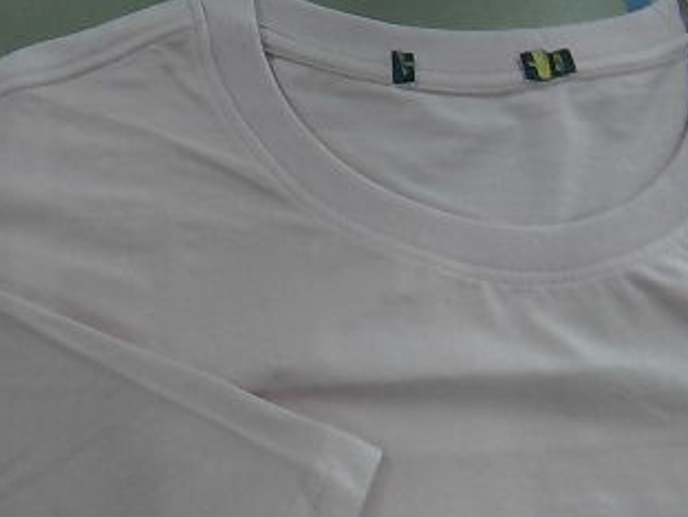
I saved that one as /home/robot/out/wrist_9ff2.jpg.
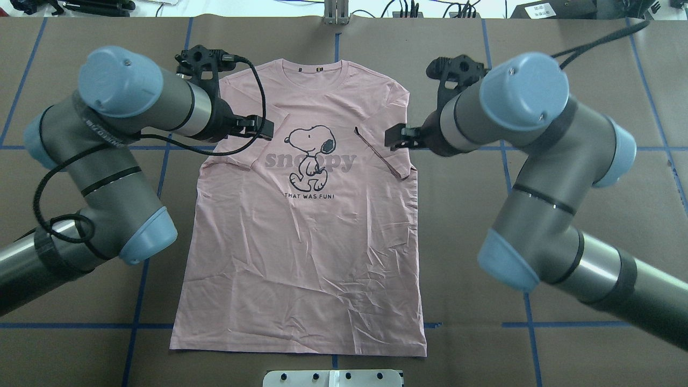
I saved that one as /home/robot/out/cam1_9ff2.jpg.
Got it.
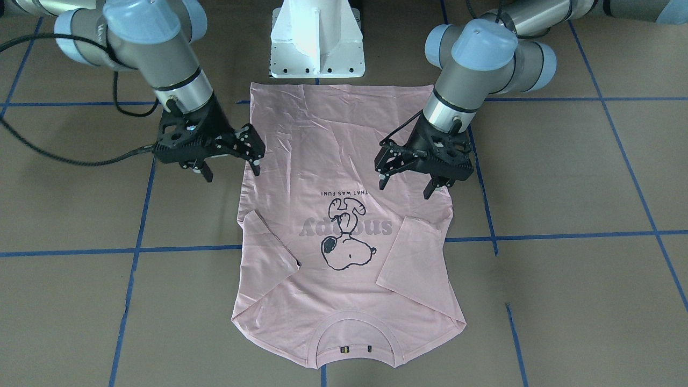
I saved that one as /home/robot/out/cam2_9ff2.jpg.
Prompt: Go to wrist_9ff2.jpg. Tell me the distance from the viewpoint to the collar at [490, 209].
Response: roughly 341 mm

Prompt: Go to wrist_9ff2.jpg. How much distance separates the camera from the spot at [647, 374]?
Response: roughly 330 mm

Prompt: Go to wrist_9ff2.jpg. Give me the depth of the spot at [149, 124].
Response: roughly 329 mm

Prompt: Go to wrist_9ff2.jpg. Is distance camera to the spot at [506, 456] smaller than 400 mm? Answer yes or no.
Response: yes

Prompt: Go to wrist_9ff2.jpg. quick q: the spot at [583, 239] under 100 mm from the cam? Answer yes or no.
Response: no

